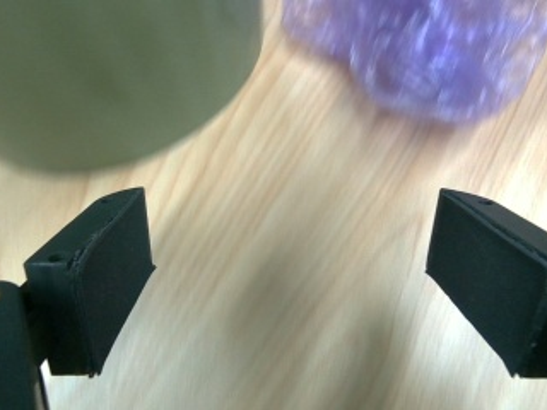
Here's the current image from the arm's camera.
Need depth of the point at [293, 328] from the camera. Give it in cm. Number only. 12.4
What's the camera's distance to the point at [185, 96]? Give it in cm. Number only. 14.6
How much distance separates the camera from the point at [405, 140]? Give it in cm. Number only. 15.3
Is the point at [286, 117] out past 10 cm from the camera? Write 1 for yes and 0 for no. 1
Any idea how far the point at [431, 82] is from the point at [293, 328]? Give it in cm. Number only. 11.6
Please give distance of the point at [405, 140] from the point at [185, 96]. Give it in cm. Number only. 9.1
